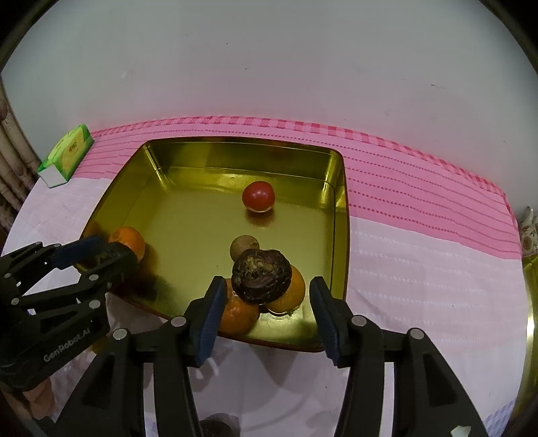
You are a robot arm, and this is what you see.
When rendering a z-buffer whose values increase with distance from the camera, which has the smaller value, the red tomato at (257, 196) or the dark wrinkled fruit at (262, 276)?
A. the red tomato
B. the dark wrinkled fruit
B. the dark wrinkled fruit
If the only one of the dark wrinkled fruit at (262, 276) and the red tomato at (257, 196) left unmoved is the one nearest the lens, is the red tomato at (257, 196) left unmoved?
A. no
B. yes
A. no
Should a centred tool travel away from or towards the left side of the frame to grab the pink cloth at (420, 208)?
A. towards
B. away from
B. away from
